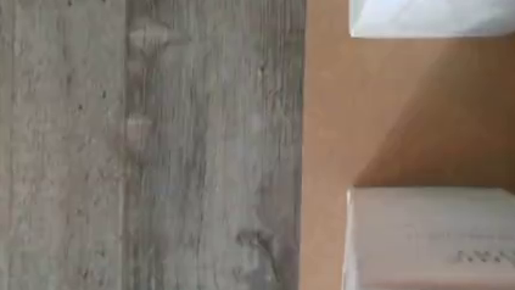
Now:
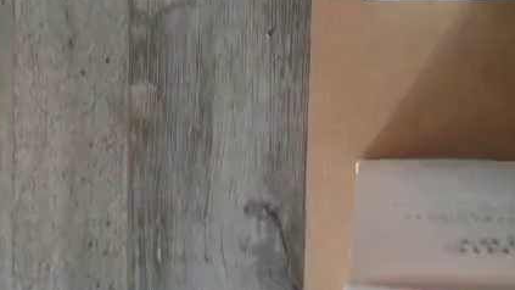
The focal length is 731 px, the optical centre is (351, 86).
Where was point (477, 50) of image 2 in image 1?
[460, 84]
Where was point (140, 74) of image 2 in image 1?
[136, 109]
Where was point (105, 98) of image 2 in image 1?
[101, 131]
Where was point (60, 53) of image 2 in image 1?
[58, 88]
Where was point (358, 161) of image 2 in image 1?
[349, 190]
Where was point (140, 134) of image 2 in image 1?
[135, 166]
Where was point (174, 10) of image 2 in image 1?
[170, 47]
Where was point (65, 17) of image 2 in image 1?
[63, 54]
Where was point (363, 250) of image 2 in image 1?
[371, 262]
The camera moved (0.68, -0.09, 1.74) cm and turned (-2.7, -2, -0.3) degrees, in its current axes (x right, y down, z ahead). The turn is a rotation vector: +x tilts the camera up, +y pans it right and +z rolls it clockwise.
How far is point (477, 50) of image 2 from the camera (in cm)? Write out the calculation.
In image 1: (460, 84)
Lens distortion: small
Without the rotation = (460, 84) rotated by (2.7, 2, 0.3) degrees = (486, 50)
Parallax in x = 486 - 477 = 9 px, too small to triangulate
Estimated depth ≈ 29.0 cm
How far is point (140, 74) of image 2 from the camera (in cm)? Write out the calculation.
In image 1: (136, 109)
Lens distortion: small
Without the rotation = (136, 109) rotated by (2.7, 2, 0.3) degrees = (163, 73)
Parallax in x = 163 - 140 = 23 px
Pixels from centre = 163 - 351 = -188 px
Depth = (focal length * move right - pixels from centre * move ahead) / parallax = (731 * 0.68 - (-188) * 1.74) / 23 = (497.08 - (-327.12)) / 23 = 824.2 / 23 = 35.8 cm
